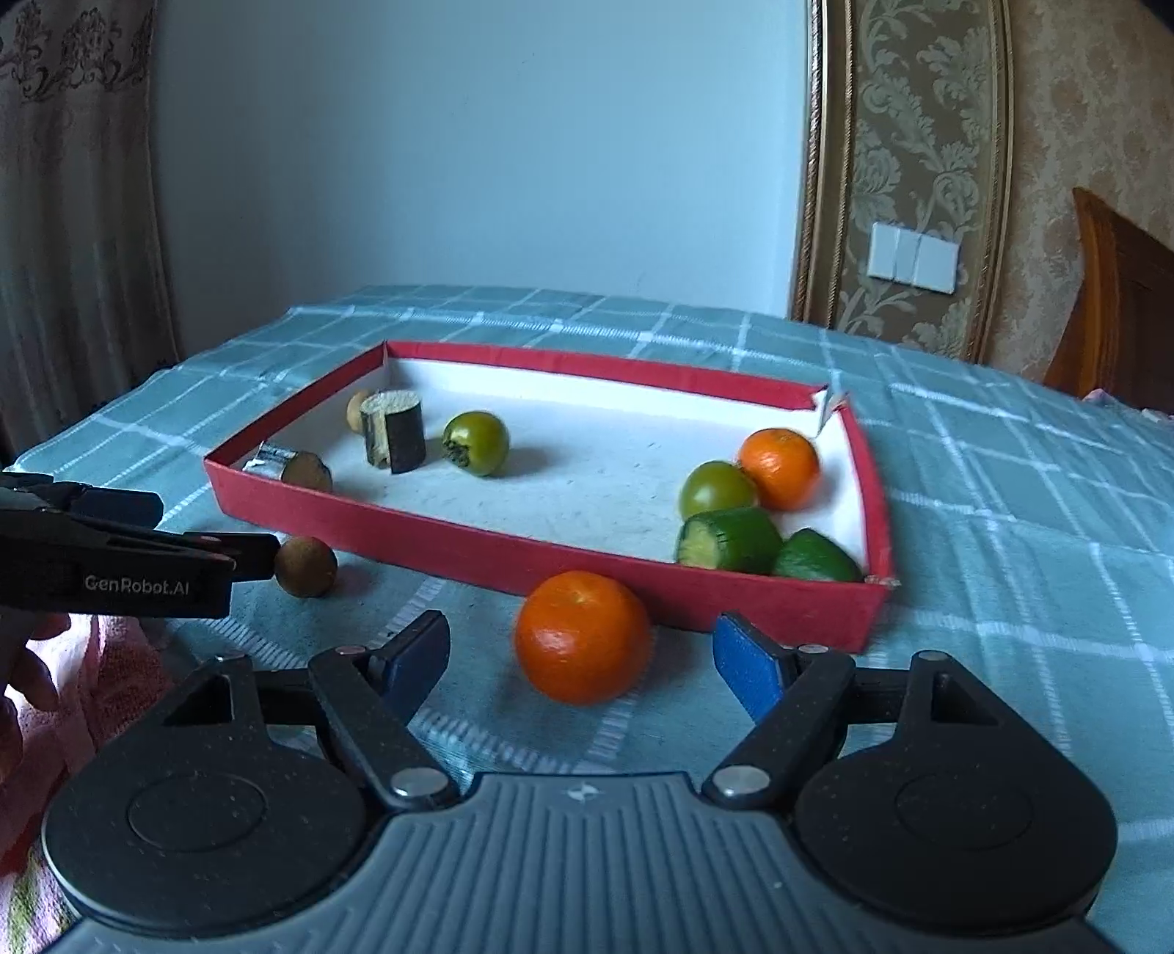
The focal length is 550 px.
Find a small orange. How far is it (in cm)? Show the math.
Pixel: (780, 459)
Edges: (762, 429), (804, 506)
Span in pixels = sqrt((804 - 762)^2 + (506 - 429)^2) = 88 px
Actual span ≈ 4.3 cm
Distance = focal length * actual span / span in pixels = 550 * 4.3 / 88 = 26.9 cm
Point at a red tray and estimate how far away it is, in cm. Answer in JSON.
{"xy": [797, 610], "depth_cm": 18.0}
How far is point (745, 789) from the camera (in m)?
0.054
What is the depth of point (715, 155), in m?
0.748
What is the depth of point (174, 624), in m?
0.183
